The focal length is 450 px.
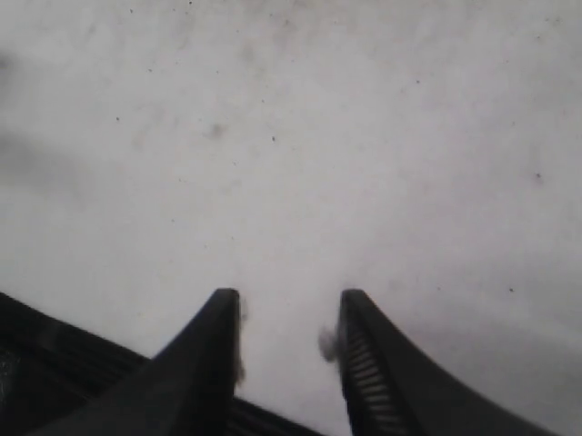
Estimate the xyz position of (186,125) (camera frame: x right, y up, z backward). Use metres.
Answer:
(-0.059, 0.041, -0.250)

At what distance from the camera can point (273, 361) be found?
0.692 feet

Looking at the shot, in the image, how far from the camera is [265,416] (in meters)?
0.206

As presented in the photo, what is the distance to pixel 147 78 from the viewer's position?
0.264 metres

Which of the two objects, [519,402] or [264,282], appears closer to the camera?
[519,402]

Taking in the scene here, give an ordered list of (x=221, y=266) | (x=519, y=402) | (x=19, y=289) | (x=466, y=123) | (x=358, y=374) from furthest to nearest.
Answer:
1. (x=19, y=289)
2. (x=221, y=266)
3. (x=466, y=123)
4. (x=519, y=402)
5. (x=358, y=374)

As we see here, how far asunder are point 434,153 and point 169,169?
0.140m

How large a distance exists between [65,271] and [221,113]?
0.127 m

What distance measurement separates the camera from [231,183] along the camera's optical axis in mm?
235

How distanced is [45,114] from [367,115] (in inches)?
8.01

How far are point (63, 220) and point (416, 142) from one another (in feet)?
0.669

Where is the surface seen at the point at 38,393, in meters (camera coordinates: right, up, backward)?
(-0.139, -0.107, -0.246)

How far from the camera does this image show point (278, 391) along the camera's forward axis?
20.8 centimetres

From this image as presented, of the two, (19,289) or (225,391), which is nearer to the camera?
(225,391)

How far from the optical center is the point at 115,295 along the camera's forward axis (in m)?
0.243

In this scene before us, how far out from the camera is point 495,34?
0.680ft

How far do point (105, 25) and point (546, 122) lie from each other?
0.255 meters

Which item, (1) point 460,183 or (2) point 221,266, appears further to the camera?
(2) point 221,266

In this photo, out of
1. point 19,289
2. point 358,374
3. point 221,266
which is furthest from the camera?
point 19,289

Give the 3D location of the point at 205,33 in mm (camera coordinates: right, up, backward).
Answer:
(-50, 95, -258)

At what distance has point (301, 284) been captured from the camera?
0.213 meters

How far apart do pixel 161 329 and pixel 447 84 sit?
0.612 ft

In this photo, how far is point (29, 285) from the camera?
10.33 inches
